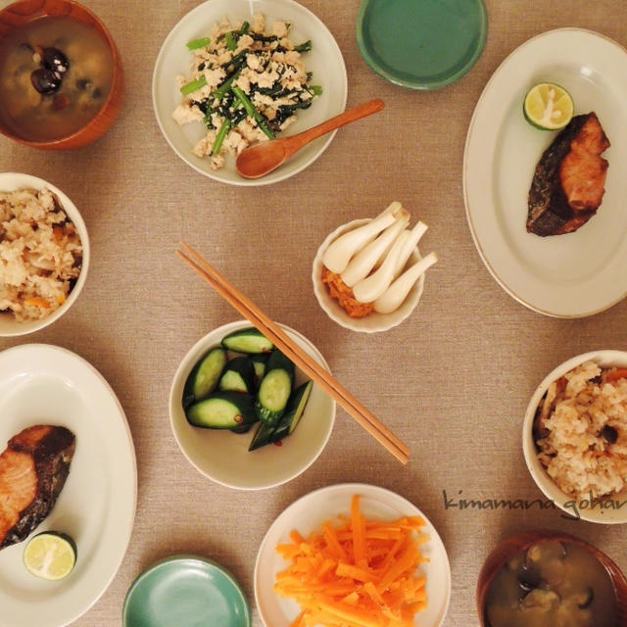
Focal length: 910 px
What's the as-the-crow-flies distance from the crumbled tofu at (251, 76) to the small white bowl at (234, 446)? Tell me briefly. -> approx 28.1 centimetres
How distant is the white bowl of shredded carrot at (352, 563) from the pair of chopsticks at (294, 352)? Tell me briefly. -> approx 16.4 centimetres
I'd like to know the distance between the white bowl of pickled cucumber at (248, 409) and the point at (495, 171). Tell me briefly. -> Straight line: 26.6 centimetres.
